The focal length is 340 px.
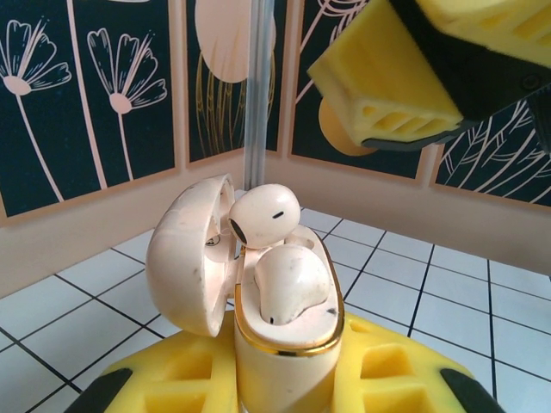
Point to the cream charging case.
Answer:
(284, 344)

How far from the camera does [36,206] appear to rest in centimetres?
47.8

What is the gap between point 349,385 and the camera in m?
0.06

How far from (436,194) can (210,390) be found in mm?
774

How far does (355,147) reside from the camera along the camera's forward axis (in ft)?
2.61

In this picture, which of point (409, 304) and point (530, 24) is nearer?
point (530, 24)

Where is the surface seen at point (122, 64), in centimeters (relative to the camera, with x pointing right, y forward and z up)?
(-24.1, 53.9, 23.0)

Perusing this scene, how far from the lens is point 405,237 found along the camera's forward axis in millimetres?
728

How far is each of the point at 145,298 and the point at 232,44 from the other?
1.880 ft

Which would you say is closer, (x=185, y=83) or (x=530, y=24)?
(x=530, y=24)

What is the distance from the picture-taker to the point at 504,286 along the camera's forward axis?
58.2 centimetres

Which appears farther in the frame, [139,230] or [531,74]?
[139,230]

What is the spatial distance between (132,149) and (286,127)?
40.6 centimetres

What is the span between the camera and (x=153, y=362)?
65mm

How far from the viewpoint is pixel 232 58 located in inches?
30.34

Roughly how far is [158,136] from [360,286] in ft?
1.49

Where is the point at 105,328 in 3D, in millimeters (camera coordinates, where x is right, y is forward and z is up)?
(-214, 430, -152)

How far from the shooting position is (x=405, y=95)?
0.328 feet
